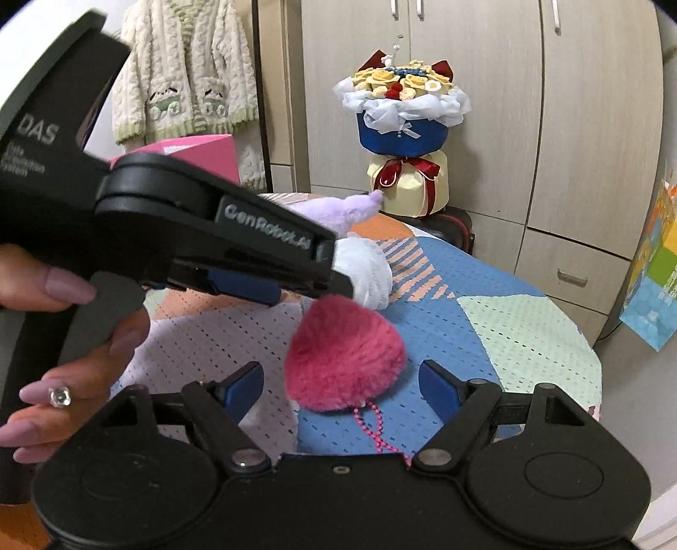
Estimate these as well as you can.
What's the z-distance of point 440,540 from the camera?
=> 1.4 in.
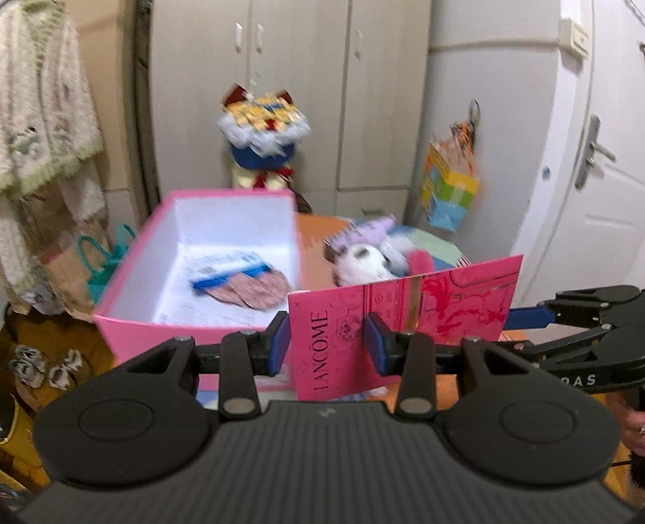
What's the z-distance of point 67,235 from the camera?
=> 34.2 in.
